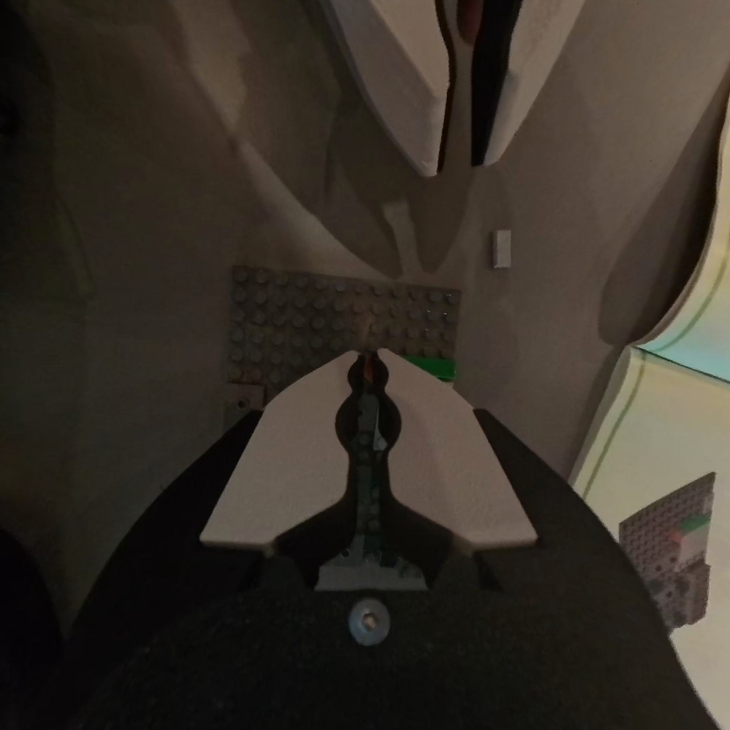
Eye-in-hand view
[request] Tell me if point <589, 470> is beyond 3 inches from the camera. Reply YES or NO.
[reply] YES.
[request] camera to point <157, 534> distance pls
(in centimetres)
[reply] 6.4
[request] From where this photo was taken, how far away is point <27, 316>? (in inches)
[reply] 5.6
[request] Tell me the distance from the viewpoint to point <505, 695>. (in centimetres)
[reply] 4.1
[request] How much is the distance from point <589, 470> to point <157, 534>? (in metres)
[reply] 0.179
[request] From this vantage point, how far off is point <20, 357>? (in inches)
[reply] 5.7
